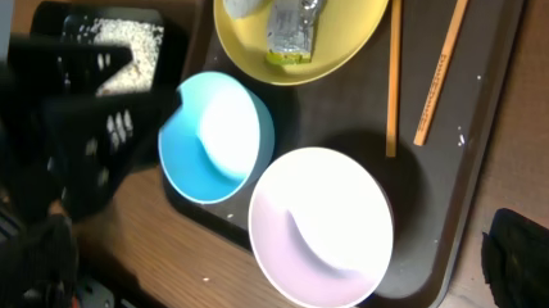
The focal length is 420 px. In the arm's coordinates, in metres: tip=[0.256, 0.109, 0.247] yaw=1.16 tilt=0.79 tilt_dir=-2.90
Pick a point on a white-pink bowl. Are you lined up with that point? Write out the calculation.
White-pink bowl: at (321, 225)
Spot straight below the gripper: (451, 193)
Offset right in the picture ≈ -0.103 m
Offset up in the picture ≈ -0.029 m
Picture right, in the arm's axes = (cos(yaw), sin(yaw)) = (cos(1.16), sin(1.16)) = (0.399, 0.917)
Picture up, in the arm's axes = (-sin(yaw), cos(yaw)) = (-0.917, 0.399)
Move = offset right * picture right + offset up * picture up = -0.103 * (0.399, 0.917) + (-0.029) * (-0.917, 0.399) = (-0.015, -0.106) m
Target = tip + move = (0.256, 0.109) + (-0.015, -0.106) = (0.241, 0.003) m
Length of the move = sqrt((-0.015)^2 + (-0.106)^2) = 0.107 m
Lined up (within 0.02 m)? 0.107 >= 0.02, so no
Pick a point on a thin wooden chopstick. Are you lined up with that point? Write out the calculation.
Thin wooden chopstick: at (423, 126)
Spot straight below the gripper: (451, 193)
Offset right in the picture ≈ -0.017 m
Offset up in the picture ≈ 0.051 m
Picture right, in the arm's axes = (cos(yaw), sin(yaw)) = (cos(1.16), sin(1.16)) = (0.399, 0.917)
Picture up, in the arm's axes = (-sin(yaw), cos(yaw)) = (-0.917, 0.399)
Move = offset right * picture right + offset up * picture up = -0.017 * (0.399, 0.917) + 0.051 * (-0.917, 0.399) = (-0.054, 0.005) m
Target = tip + move = (0.256, 0.109) + (-0.054, 0.005) = (0.202, 0.114) m
Length of the move = sqrt((-0.054)^2 + 0.005^2) = 0.054 m
Lined up (within 0.02 m)? 0.054 >= 0.02, so no
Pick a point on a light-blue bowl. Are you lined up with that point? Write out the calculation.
Light-blue bowl: at (216, 137)
Spot straight below the gripper: (451, 193)
Offset right in the picture ≈ -0.221 m
Offset up in the picture ≈ 0.049 m
Picture right, in the arm's axes = (cos(yaw), sin(yaw)) = (cos(1.16), sin(1.16)) = (0.399, 0.917)
Picture up, in the arm's axes = (-sin(yaw), cos(yaw)) = (-0.917, 0.399)
Move = offset right * picture right + offset up * picture up = -0.221 * (0.399, 0.917) + 0.049 * (-0.917, 0.399) = (-0.133, -0.183) m
Target = tip + move = (0.256, 0.109) + (-0.133, -0.183) = (0.123, -0.074) m
Length of the move = sqrt((-0.133)^2 + (-0.183)^2) = 0.226 m
Lined up (within 0.02 m)? 0.226 >= 0.02, so no
